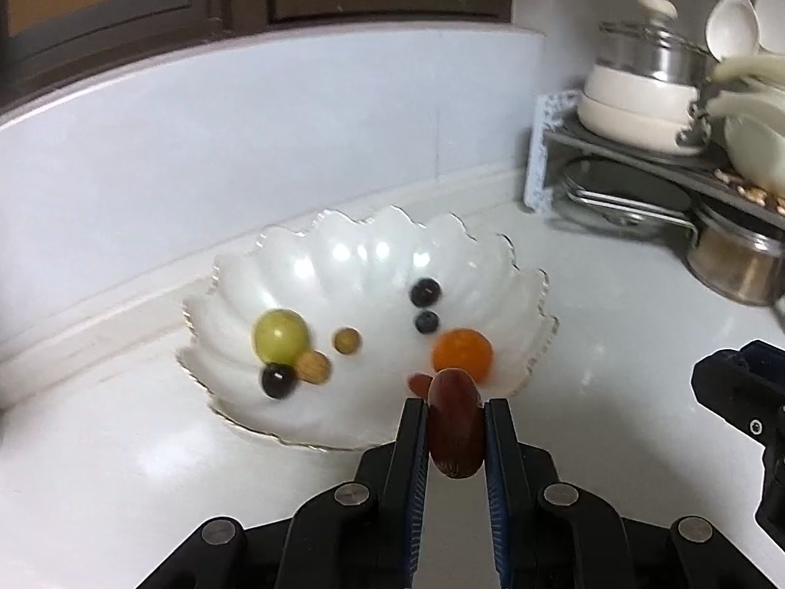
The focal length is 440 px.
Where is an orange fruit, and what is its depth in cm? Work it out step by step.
Location: (461, 351)
Edges: (433, 344), (492, 362)
Apparent size = √((492 - 433)² + (362 - 344)²) = 62 px
Physical size ≈ 4.6 cm
Depth = focal length × physical size / apparent size = 440 × 4.6 / 62 = 32.6 cm
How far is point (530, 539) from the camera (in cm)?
7.0
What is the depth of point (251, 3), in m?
0.335
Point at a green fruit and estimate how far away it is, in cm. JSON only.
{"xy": [280, 333], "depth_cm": 31.6}
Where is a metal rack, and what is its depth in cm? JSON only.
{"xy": [697, 171], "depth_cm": 42.7}
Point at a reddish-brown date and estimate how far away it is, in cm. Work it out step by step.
Location: (455, 421)
Edges: (455, 368), (455, 477)
Apparent size = 477 - 368 = 109 px
Physical size ≈ 3.1 cm
Depth = focal length × physical size / apparent size = 440 × 3.1 / 109 = 12.5 cm
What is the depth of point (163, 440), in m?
0.272
